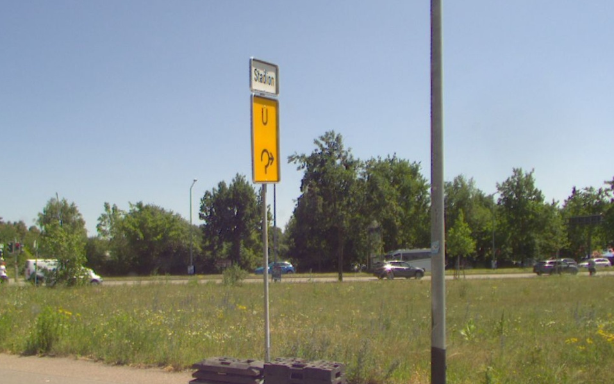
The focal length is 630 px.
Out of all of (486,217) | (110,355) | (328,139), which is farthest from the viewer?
(486,217)

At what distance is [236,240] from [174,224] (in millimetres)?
7430

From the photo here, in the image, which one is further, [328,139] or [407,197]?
[407,197]

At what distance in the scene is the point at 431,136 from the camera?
661 centimetres

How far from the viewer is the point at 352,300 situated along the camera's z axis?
953 inches

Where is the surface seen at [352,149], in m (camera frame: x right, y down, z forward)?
(3.22, -2.97, 47.94)

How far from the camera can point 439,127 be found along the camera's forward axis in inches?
264

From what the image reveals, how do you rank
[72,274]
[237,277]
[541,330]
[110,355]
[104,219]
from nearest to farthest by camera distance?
[110,355]
[541,330]
[72,274]
[237,277]
[104,219]

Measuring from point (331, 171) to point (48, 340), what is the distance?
37.0m

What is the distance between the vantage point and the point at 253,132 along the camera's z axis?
6.71 m

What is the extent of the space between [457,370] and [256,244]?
71637 mm

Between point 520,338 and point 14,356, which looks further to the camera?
point 520,338

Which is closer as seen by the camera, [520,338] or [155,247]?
[520,338]

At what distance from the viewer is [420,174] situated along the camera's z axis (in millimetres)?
80879

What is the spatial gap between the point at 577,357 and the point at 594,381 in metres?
1.02

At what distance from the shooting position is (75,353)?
357 inches

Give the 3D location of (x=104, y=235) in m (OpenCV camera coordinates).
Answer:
(-22.46, 4.49, 67.47)

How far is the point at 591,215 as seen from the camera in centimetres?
8455

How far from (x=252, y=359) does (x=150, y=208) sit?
61.8 metres

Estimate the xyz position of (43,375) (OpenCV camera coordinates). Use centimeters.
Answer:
(-341, 227, 763)

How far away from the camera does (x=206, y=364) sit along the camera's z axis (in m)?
7.06

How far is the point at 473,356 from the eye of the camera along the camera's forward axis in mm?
9023

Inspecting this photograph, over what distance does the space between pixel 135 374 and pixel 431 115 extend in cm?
465
